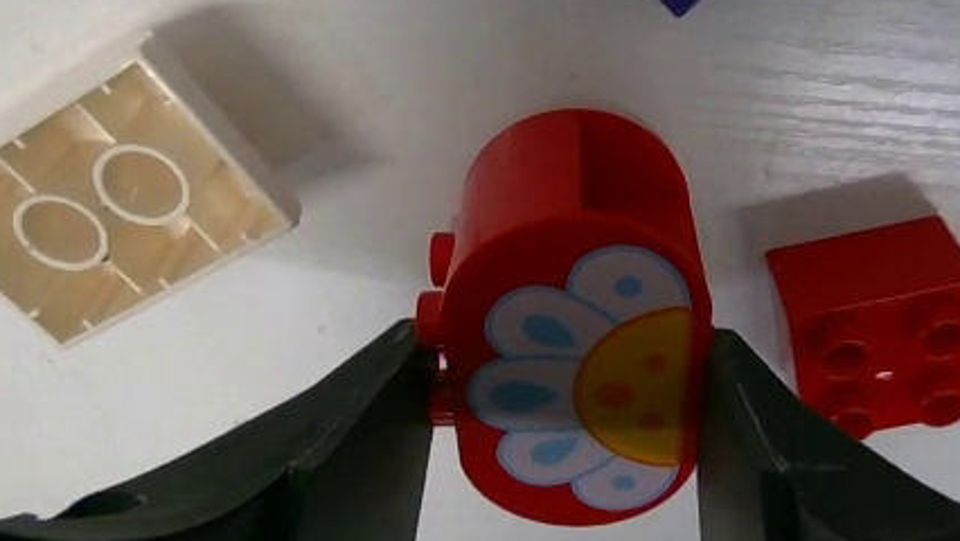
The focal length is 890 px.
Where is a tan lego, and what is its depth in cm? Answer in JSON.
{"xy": [120, 194], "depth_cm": 12.4}
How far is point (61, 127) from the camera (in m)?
0.118
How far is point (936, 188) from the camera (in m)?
0.152
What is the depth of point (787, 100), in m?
0.142
